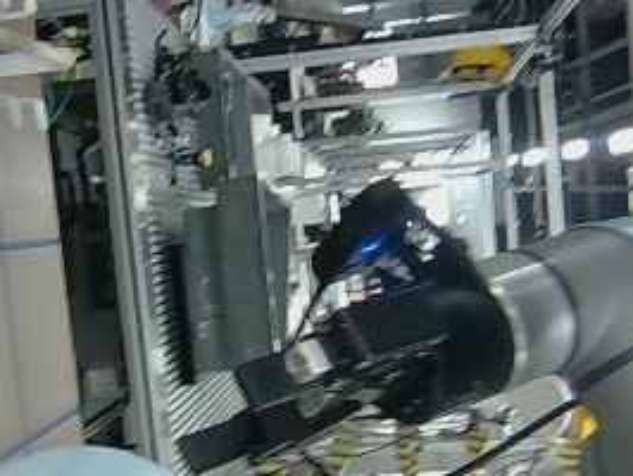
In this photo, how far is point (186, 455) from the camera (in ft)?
1.671

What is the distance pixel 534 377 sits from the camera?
2.015ft

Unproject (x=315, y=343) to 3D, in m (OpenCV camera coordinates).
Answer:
(-0.001, 0.053, 0.554)

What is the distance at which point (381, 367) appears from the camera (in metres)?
0.549

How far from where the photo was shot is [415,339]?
1.804 ft

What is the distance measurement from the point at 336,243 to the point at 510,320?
0.118 metres

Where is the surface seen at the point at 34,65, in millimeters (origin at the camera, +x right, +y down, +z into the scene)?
(-253, -156, 985)

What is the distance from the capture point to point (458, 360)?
1.878 ft

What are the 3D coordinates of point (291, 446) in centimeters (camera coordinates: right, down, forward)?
(-1.2, 10.1, 52.9)

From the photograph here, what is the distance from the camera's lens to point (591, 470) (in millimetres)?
659

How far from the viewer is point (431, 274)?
24.00 inches

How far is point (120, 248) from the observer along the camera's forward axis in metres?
1.980

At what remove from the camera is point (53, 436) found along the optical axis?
1.386 metres
